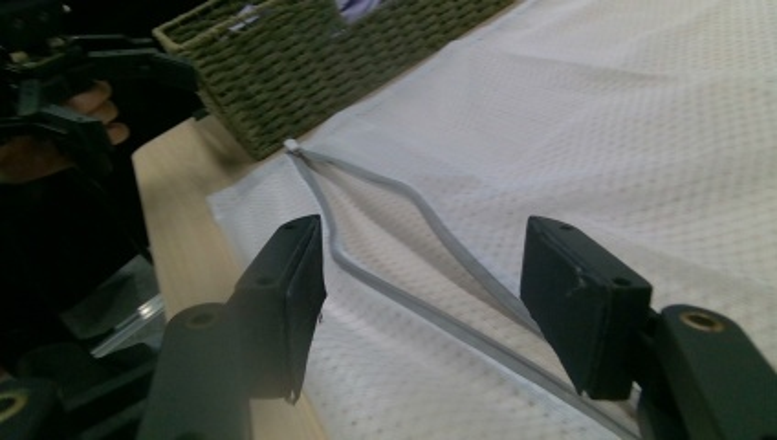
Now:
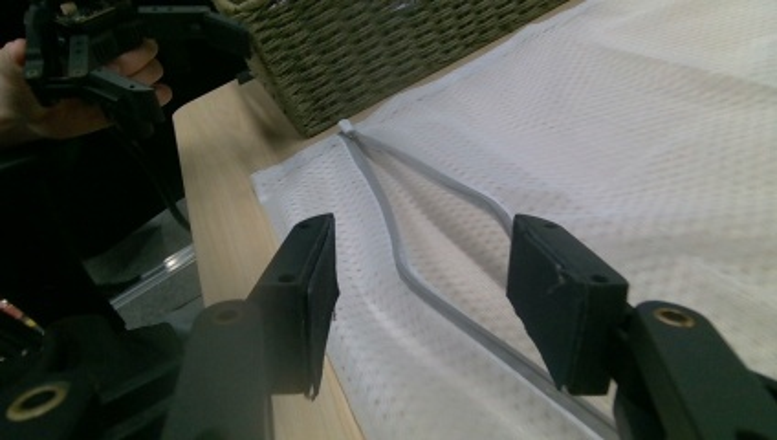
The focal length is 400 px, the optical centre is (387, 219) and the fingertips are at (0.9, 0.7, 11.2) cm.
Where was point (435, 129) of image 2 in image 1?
[370, 138]
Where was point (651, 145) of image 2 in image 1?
[547, 130]
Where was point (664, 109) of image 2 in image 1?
[559, 100]
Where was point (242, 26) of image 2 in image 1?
[188, 63]
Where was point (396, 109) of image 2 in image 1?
[337, 125]
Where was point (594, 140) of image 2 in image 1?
[503, 131]
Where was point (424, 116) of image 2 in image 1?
[361, 128]
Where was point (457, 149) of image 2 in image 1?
[388, 152]
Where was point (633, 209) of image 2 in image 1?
[528, 182]
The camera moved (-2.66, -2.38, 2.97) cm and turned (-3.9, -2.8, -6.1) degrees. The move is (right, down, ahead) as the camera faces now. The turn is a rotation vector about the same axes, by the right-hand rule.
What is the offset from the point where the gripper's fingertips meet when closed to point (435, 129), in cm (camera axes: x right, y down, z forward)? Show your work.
Same point in image 1: (370, 138)
Lens distortion: small
With the camera's turn undone = (370, 138) rotated by (3.9, 2.8, 6.1) degrees = (400, 109)
Shift in x = 400 − 435 = -35 px
Pixels from centre = 400 − 387 = 13 px
Depth = (focal length × move right − pixels from centre × move ahead) ÷ shift = (400 × (-2.66) − 13 × 2.97) ÷ (-35) = (-1064 − 38.61) ÷ (-35) = -1102.61 ÷ (-35) = 31.5 cm
Right of the camera = (x − centre x) × depth ÷ focal length = (435 − 387) × 31.5 ÷ 400 = 3.8 cm
Down from the camera = (y − centre y) × depth ÷ focal length = (129 − 219) × 31.5 ÷ 400 = -7.1 cm
From the fingertips = (right, down, depth) − fingertips = (3.8, -7.1, 31.5) − (0.9, 0.7, 11.2) = (2.9, -7.8, 20.3) cm
Would the fingertips close on that exact spot? no
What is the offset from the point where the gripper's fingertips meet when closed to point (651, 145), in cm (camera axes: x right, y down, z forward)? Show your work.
Same point in image 1: (547, 130)
Lens distortion: small
With the camera's turn undone = (547, 130) rotated by (3.9, 2.8, 6.1) degrees = (583, 118)
Shift in x = 583 − 651 = -68 px
Pixels from centre = 583 − 387 = 196 px
Depth = (focal length × move right − pixels from centre × move ahead) ÷ shift = (400 × (-2.66) − 196 × 2.97) ÷ (-68) = (-1064 − 582.12) ÷ (-68) = -1646.12 ÷ (-68) = 24.2 cm
Right of the camera ≈ 16.2 cm
Down from the camera ≈ -4.5 cm
From the fingertips = (right, down, depth) − fingertips = (16.2, -4.5, 24.2) − (0.9, 0.7, 11.2) = (15.3, -5.2, 13.0) cm
Would the fingertips close on that exact spot? no
